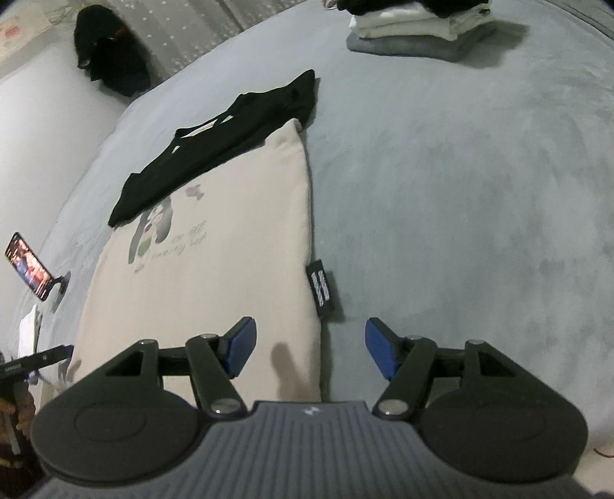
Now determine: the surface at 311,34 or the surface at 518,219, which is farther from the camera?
The surface at 311,34.
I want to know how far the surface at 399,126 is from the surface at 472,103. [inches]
3.0 in.
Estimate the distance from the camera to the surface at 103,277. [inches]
13.6 in.
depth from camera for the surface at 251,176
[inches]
10.8 in.
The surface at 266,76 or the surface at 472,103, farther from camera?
The surface at 266,76.
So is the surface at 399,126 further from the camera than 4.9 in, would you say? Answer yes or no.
Yes.
